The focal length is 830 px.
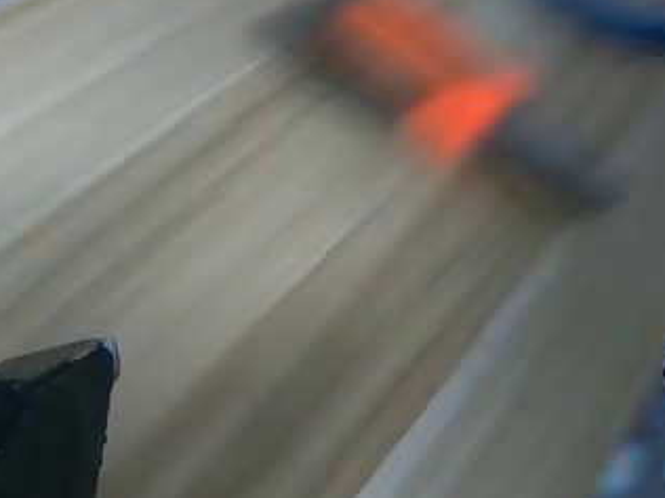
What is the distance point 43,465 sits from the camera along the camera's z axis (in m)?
0.077

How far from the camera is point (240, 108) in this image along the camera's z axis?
0.307 m

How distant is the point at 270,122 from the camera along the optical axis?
0.305m

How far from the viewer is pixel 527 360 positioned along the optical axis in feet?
0.846

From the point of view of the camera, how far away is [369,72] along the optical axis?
32.1 cm

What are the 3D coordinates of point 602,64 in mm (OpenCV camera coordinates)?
(116, -79, 360)

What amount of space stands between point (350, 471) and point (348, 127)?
135mm

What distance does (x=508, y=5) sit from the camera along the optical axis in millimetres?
378

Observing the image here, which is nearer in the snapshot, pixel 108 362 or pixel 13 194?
pixel 108 362

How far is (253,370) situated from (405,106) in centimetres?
12.7

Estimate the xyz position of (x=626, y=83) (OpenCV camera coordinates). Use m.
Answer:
(0.124, -0.070, 0.355)

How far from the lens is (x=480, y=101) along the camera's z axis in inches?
12.21

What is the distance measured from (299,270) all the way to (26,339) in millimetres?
85

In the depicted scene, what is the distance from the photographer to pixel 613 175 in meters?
0.316

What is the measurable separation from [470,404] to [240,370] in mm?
68

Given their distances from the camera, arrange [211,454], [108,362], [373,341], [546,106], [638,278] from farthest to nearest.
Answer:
[546,106]
[638,278]
[373,341]
[211,454]
[108,362]

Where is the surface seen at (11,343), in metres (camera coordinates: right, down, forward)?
(-0.090, 0.027, 0.231)

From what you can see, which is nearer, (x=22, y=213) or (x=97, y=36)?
(x=22, y=213)

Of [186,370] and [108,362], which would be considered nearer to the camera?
[108,362]

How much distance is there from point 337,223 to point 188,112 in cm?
7.0

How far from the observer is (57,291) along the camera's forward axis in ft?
0.803

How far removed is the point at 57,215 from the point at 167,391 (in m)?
0.072

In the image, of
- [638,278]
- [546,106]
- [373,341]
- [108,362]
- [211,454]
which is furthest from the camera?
[546,106]
